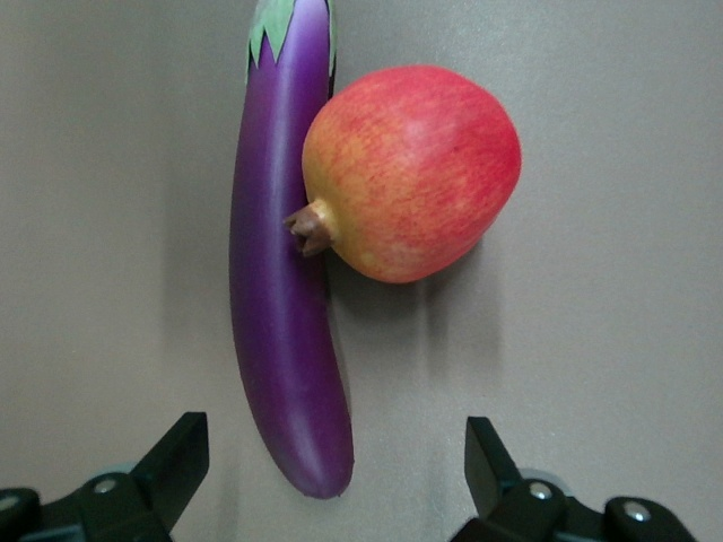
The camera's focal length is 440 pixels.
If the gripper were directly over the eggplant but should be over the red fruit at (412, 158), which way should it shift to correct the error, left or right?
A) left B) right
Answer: B) right
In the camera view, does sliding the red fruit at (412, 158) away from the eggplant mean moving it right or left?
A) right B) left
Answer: A) right
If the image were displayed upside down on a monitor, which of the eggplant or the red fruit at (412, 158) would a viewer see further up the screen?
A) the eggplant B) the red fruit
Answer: A) the eggplant
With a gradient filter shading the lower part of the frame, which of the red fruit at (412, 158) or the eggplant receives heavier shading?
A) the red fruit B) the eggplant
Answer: B) the eggplant
